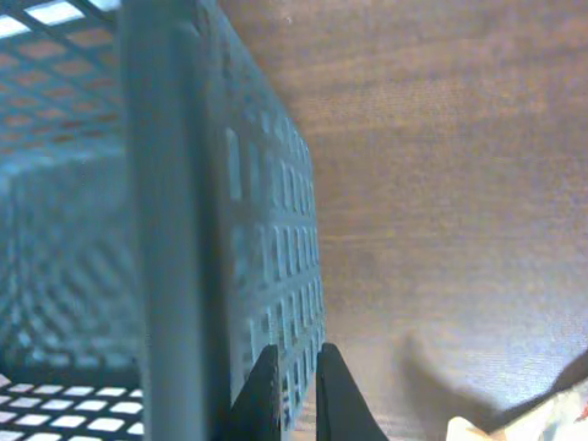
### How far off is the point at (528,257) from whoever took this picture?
Roughly 30.3 centimetres.

